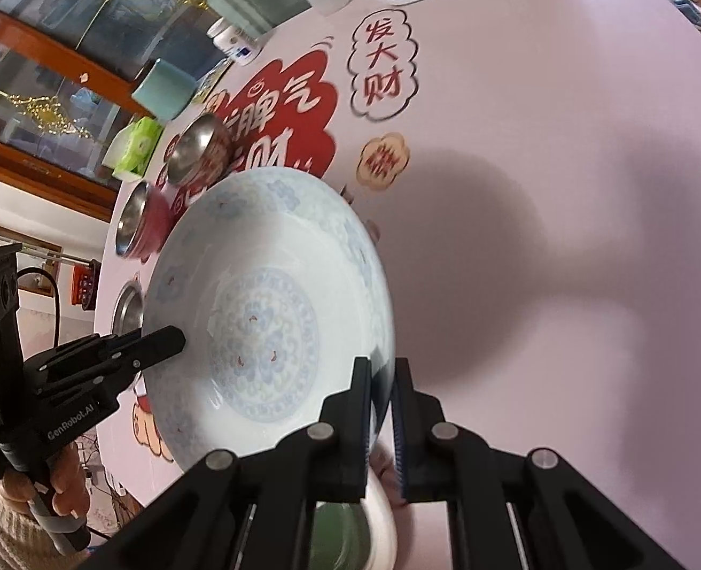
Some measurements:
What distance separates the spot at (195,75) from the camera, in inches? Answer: 23.6
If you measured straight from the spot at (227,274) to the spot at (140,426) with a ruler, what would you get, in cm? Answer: 43.5
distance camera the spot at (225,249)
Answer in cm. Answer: 17.9
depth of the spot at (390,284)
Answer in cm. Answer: 24.9
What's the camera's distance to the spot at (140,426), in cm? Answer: 41.8
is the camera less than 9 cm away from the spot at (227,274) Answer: No.
